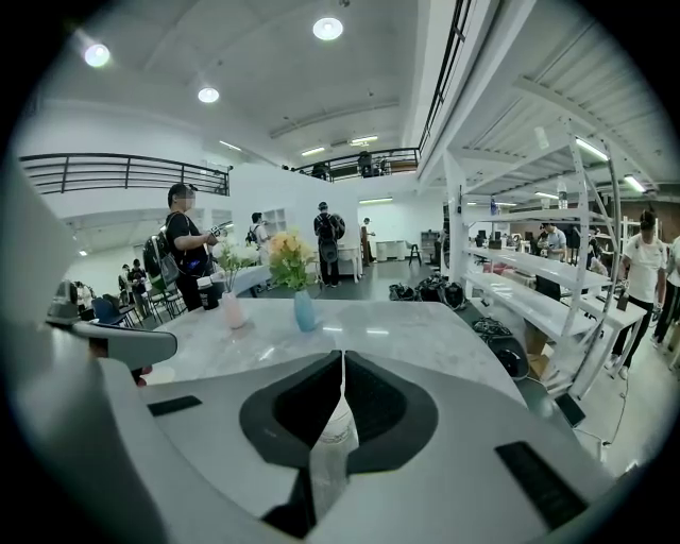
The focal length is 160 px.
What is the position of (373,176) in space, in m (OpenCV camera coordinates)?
(0.905, -3.030, 4.460)

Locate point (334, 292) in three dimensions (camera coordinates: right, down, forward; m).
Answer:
(-0.183, 0.327, 2.927)

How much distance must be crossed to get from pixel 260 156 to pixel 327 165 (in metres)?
2.58

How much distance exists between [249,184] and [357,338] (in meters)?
5.03

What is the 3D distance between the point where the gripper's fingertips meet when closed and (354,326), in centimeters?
37.1

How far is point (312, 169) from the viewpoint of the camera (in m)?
4.81

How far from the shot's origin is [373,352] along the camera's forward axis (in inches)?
13.64

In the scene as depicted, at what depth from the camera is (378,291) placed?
2.80 m

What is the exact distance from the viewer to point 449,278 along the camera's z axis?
8.109 feet

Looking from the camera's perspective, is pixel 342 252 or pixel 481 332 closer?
pixel 481 332

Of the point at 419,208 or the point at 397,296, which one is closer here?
the point at 397,296

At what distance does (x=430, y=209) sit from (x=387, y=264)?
2302mm

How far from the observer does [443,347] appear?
12.61 inches

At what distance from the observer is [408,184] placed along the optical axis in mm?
4285

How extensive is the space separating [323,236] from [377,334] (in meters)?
2.88

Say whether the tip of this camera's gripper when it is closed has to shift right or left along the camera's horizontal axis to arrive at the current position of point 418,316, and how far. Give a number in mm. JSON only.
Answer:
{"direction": "right", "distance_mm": 243}

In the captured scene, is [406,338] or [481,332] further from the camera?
[481,332]

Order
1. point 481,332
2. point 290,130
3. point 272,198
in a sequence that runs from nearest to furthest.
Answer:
point 481,332 < point 272,198 < point 290,130

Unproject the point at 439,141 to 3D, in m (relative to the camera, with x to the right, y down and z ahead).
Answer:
(1.701, -2.383, 2.123)

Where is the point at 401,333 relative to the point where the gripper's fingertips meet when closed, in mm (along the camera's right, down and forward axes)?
(161, 104, 299)

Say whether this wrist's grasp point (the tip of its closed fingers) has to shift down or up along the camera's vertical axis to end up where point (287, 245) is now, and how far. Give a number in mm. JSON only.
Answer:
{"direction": "up", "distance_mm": 134}

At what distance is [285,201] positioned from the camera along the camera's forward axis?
3640mm

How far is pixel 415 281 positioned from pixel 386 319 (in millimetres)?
2998

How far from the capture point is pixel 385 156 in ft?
14.02

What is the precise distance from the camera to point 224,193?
3989mm

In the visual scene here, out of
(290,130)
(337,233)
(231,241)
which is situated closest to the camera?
(231,241)

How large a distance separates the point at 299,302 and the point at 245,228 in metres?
4.57
